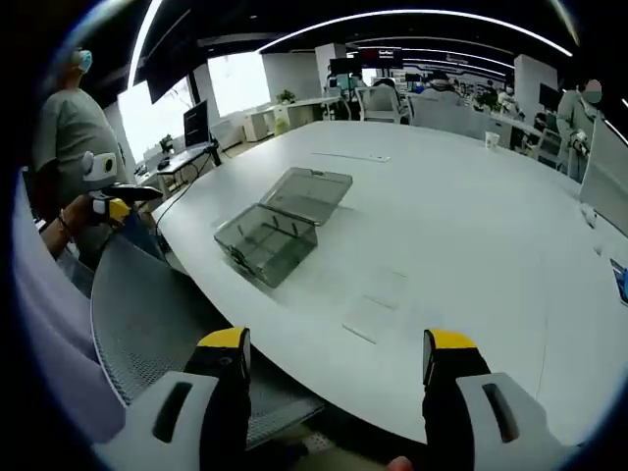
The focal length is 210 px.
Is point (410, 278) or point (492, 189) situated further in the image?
point (492, 189)

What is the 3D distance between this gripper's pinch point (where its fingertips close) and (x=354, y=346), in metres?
0.115

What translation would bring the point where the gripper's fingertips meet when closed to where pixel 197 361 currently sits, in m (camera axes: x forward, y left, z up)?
(-0.064, 0.068, 0.002)

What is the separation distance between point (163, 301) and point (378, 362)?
346 millimetres

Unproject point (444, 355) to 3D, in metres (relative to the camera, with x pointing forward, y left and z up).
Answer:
(0.073, -0.052, -0.053)

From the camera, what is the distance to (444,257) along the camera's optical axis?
293 millimetres

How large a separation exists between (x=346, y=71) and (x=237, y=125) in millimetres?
2885

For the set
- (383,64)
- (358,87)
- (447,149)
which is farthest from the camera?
(383,64)

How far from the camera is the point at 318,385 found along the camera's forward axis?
0.185 m

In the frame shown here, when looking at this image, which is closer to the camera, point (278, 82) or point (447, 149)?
point (447, 149)

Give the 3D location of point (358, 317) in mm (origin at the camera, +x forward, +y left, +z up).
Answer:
(246, -36, -99)

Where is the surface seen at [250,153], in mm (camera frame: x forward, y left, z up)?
(908, 393, 421)

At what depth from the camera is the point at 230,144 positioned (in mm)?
4332

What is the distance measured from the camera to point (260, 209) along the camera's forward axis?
0.405m

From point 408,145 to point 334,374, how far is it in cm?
79.0

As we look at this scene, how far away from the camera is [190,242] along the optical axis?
1.372 ft

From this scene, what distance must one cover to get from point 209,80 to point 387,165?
514.9 cm

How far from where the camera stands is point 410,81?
170.30 inches

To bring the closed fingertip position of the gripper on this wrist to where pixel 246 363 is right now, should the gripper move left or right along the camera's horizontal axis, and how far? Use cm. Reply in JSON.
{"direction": "left", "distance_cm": 5.1}

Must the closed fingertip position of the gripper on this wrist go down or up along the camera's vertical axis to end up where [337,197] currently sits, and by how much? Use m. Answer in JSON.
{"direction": "up", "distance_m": 0.128}

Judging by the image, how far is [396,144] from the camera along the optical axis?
2.374ft

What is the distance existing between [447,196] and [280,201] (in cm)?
37.6

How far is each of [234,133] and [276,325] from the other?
5347mm

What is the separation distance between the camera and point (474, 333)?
0.634 ft

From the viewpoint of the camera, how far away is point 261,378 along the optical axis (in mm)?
194

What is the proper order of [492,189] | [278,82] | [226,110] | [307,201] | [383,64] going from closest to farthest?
[307,201] → [492,189] → [383,64] → [226,110] → [278,82]

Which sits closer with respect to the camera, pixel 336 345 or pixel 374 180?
pixel 336 345
